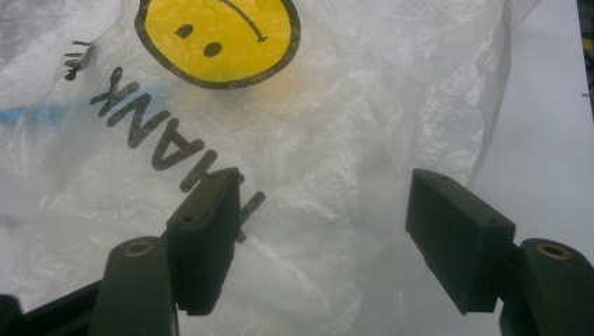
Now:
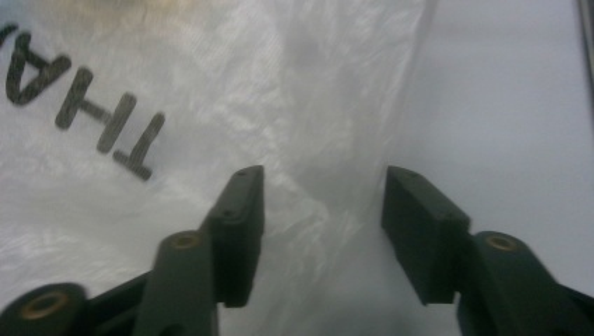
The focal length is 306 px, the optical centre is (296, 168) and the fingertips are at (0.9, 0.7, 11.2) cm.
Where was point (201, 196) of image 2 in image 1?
[280, 256]
